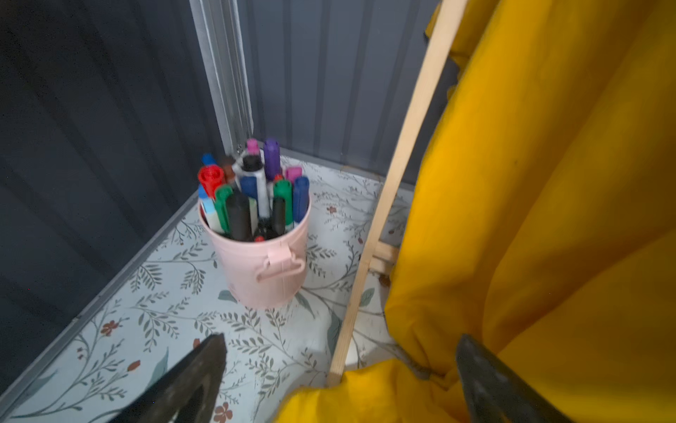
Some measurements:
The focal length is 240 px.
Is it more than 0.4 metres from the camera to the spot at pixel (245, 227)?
No.
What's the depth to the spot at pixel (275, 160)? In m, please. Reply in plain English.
Measured from the camera, the spot at pixel (275, 160) is 0.212 metres away.
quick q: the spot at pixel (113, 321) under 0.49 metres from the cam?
Yes.
